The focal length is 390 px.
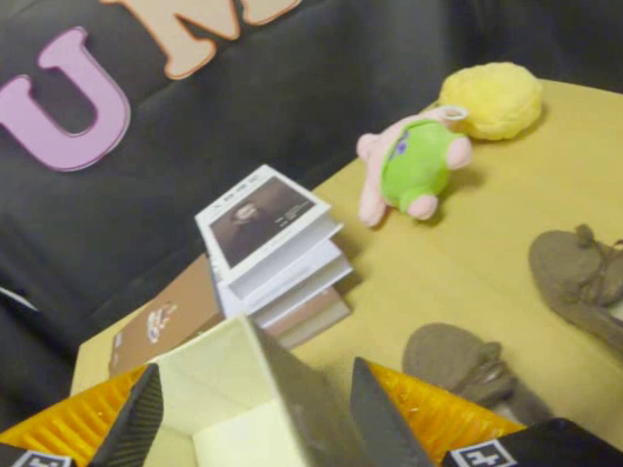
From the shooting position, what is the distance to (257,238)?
0.505 m

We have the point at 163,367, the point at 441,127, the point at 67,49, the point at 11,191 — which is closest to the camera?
the point at 163,367

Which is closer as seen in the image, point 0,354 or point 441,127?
point 441,127

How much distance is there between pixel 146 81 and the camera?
27.87 inches

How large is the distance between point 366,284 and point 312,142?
1.658ft

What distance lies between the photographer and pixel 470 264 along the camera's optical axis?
0.431 metres

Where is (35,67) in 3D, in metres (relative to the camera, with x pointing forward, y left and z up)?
(0.605, 0.585, 0.415)

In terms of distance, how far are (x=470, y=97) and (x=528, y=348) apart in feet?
1.515

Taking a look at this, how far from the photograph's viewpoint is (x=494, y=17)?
2.790 ft

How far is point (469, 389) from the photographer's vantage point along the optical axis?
0.250m

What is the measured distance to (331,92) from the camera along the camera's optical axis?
843 mm

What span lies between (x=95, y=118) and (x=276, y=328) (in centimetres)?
64.7

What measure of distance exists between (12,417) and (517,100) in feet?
4.738

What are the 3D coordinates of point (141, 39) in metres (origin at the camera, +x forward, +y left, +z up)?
(0.657, 0.343, 0.471)

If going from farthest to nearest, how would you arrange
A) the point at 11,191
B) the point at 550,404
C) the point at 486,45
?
the point at 486,45, the point at 11,191, the point at 550,404

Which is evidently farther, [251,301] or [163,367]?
[251,301]

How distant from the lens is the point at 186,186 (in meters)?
0.851

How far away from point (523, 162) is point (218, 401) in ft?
1.803

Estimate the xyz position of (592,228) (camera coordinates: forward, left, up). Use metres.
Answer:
(0.350, -0.319, 0.002)

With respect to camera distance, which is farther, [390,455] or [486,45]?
[486,45]

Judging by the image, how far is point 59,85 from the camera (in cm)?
64.5

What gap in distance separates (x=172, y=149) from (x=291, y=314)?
551mm

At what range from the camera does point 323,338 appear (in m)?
0.461
